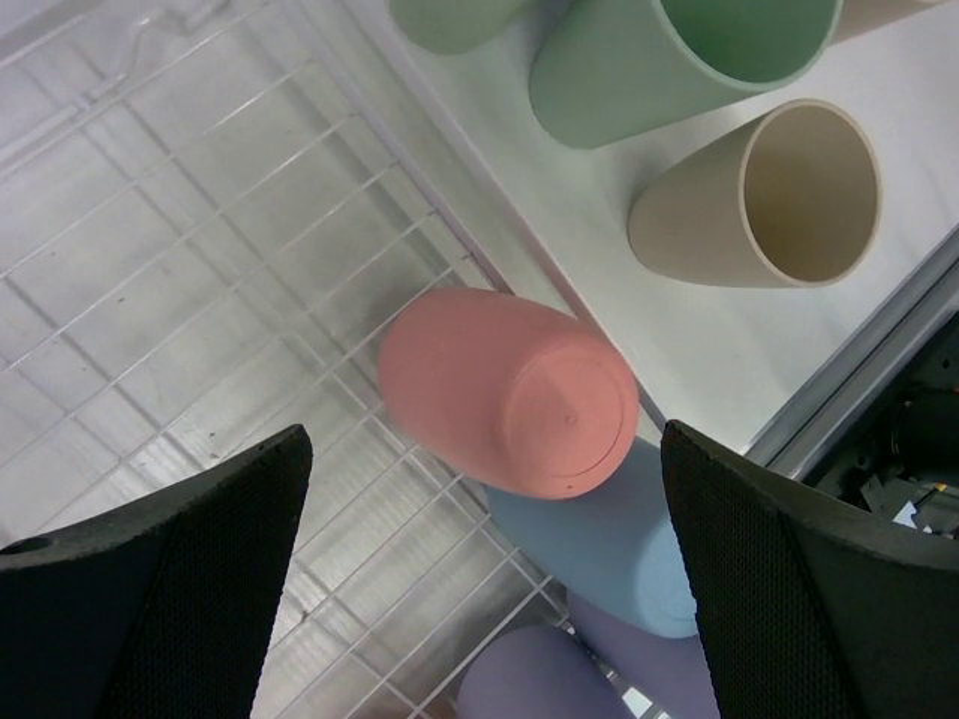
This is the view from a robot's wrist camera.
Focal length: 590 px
In the camera image, which side of the green cup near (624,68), left or right, is the one nearer the gripper?
left

Suppose someone nudged the green cup farther from the gripper. In the camera's view, would it shift right or left?
right

